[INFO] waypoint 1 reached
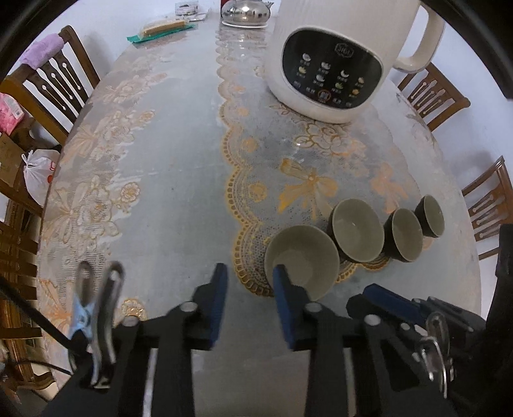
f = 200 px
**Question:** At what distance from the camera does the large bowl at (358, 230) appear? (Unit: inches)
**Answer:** roughly 6.8 inches

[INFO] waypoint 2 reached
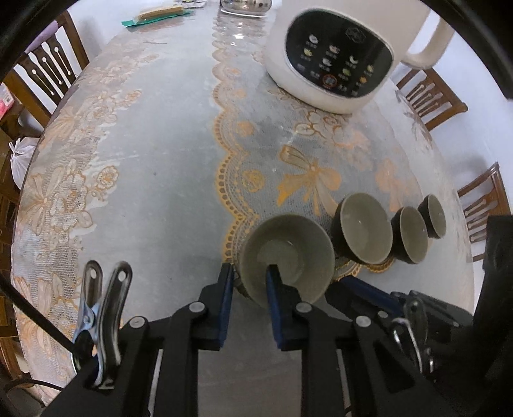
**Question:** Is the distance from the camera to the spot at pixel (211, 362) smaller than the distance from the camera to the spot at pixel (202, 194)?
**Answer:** yes

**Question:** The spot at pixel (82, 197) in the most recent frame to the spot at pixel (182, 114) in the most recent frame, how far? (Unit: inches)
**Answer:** roughly 5.0 inches

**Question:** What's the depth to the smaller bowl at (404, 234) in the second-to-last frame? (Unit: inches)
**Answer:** roughly 7.0 inches

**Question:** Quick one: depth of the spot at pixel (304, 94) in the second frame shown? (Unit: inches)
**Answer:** roughly 7.5 inches

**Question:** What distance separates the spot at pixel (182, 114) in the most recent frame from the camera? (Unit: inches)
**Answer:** roughly 6.8 inches

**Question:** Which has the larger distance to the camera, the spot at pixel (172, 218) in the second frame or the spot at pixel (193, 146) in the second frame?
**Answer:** the spot at pixel (193, 146) in the second frame

